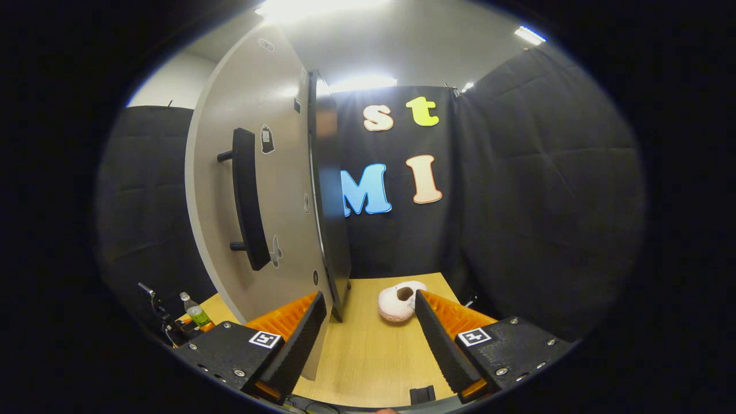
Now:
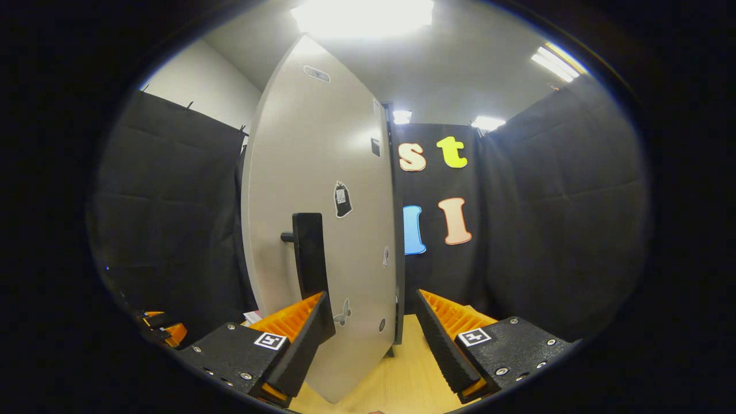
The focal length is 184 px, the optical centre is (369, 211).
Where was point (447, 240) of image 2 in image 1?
[415, 199]
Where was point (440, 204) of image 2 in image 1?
[408, 162]
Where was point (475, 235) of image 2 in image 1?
[447, 194]
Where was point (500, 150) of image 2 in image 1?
[474, 108]
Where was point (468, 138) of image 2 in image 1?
[442, 98]
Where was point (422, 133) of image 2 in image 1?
[391, 95]
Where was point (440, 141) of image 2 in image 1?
[410, 101]
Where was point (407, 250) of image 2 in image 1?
[370, 208]
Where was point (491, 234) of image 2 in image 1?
[465, 193]
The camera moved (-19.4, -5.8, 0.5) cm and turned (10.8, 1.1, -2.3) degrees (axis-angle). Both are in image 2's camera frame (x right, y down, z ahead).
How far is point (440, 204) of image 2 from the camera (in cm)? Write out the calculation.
Same point in image 1: (408, 162)
Lens distortion: too large to triangulate
Depth: about 93.2 cm
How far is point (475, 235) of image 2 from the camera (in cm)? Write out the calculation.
Same point in image 1: (447, 194)
Lens distortion: too large to triangulate
Depth: about 86.2 cm
